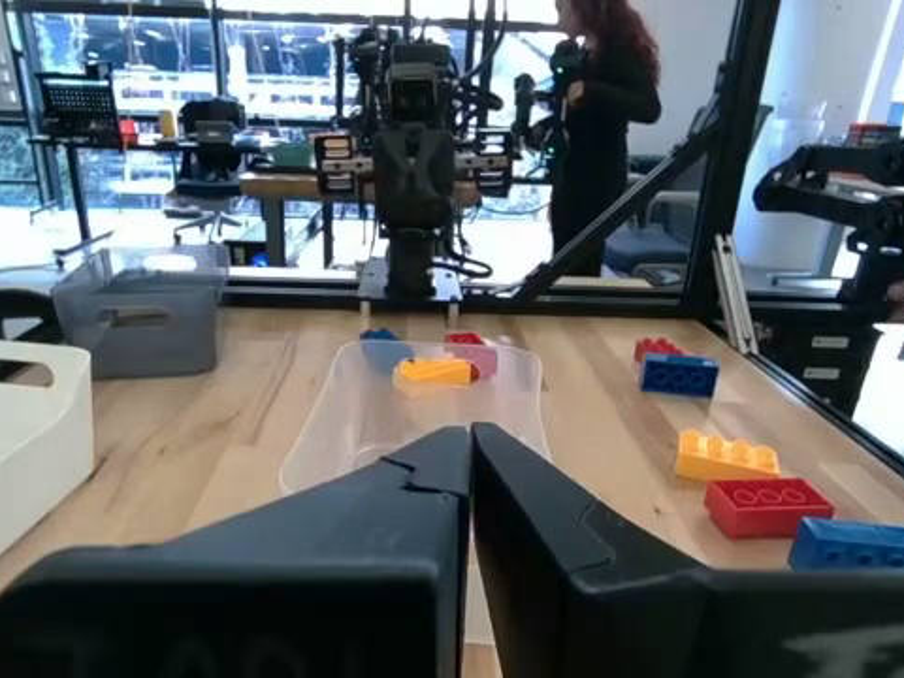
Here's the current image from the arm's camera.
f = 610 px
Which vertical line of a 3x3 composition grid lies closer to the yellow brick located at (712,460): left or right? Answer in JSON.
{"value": "right"}

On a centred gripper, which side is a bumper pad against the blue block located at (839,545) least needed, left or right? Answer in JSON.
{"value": "left"}

